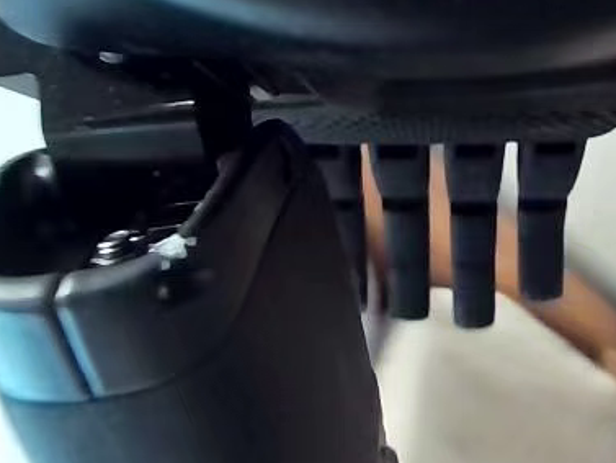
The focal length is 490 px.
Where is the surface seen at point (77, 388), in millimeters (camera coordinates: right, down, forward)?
(-22, 15, 54)

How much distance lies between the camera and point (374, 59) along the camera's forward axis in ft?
0.187

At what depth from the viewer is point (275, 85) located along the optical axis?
2.69 inches

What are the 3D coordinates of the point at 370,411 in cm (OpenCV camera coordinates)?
(1.0, 2.9, 8.2)

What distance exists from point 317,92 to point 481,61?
24 millimetres

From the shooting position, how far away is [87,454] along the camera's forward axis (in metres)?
0.057

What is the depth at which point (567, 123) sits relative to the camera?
73 mm

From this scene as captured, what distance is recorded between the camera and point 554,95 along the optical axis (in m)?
0.061

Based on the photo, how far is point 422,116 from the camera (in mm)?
73

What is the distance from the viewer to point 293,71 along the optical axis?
6.3 centimetres

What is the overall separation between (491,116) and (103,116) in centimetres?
5.2

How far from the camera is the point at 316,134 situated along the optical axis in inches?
3.48

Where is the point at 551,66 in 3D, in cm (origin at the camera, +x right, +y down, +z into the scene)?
(2.9, -2.0, 5.5)

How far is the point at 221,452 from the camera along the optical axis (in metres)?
0.058

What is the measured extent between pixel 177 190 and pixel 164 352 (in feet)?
0.064

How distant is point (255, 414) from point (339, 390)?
0.056 feet

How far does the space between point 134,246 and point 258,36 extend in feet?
0.085

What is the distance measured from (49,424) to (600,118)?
8.0 cm
